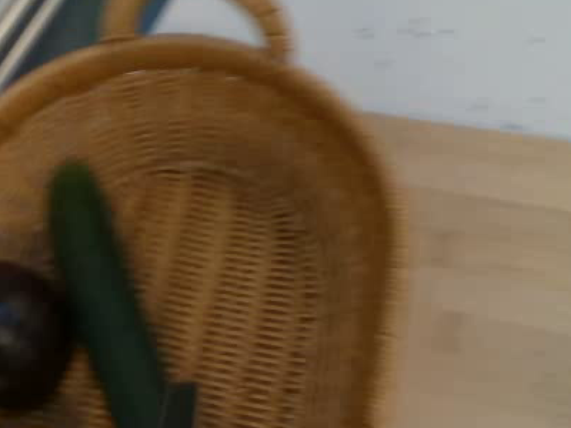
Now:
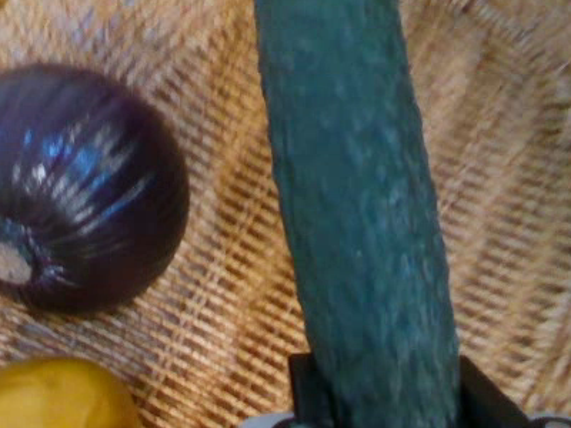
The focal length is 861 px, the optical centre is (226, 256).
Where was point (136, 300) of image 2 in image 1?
[58, 390]
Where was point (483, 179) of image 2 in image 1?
[254, 266]
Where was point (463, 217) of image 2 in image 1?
[247, 291]
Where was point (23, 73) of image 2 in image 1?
out of view
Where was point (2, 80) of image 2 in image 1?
out of view
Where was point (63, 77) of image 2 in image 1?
out of view
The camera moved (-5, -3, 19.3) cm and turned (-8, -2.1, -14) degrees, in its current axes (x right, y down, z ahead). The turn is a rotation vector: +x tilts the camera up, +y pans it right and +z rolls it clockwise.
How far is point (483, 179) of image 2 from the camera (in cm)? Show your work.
Same point in image 1: (254, 266)
Lens distortion: small
Without the rotation = (254, 266) rotated by (8, 2.1, 14) degrees = (297, 157)
Parallax in x = 297 − 483 = -186 px
Pixels from centre = 297 − 226 = 71 px
Depth = (focal length × move right − pixels from centre × move ahead) ÷ parallax = (861 × (-5) − 71 × 19.3) ÷ (-186) = (-4305 − 1370.3) ÷ (-186) = -5675.3 ÷ (-186) = 30.5 cm
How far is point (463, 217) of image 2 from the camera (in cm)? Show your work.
Same point in image 1: (247, 291)
Lens distortion: small
Without the rotation = (247, 291) rotated by (8, 2.1, 14) degrees = (284, 180)
Parallax in x = 284 − 463 = -179 px
Pixels from centre = 284 − 226 = 58 px
Depth = (focal length × move right − pixels from centre × move ahead) ÷ parallax = (861 × (-5) − 58 × 19.3) ÷ (-179) = (-4305 − 1119.4) ÷ (-179) = -5424.4 ÷ (-179) = 30.3 cm
